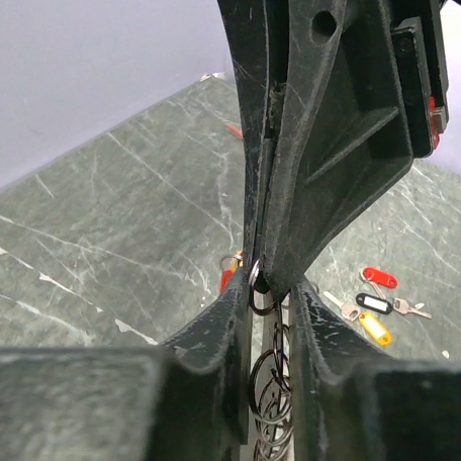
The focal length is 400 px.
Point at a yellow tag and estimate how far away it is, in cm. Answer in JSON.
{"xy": [369, 323], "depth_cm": 49.7}
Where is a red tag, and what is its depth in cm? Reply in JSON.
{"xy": [373, 275], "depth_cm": 55.5}
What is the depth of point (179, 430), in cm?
4.5
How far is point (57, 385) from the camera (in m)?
0.032
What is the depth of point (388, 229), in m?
0.635
